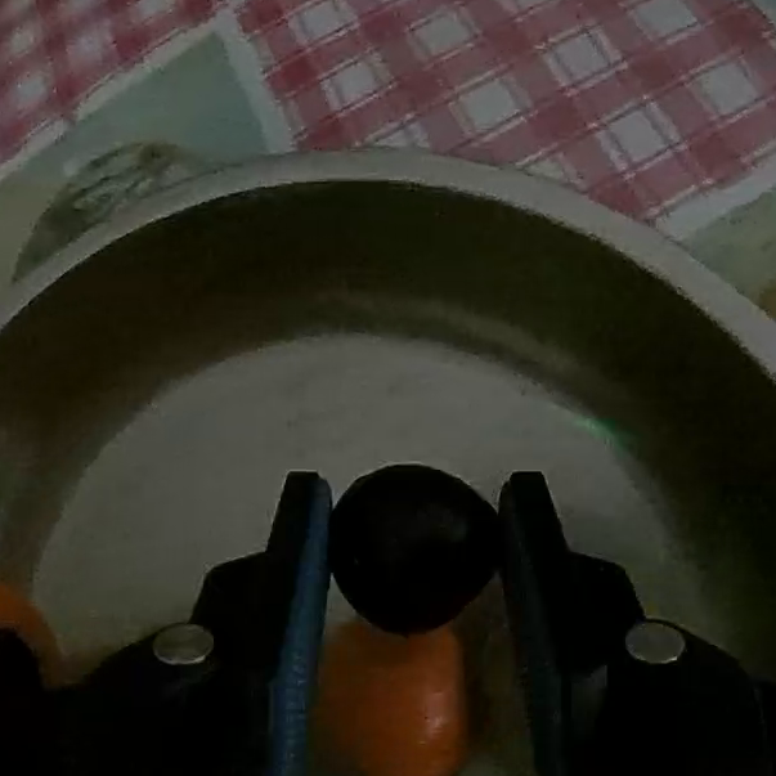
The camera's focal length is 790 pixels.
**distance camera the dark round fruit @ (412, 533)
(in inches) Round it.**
Roughly 5 in from the viewpoint.

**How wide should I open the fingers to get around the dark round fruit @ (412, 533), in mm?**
Somewhere near 26 mm.

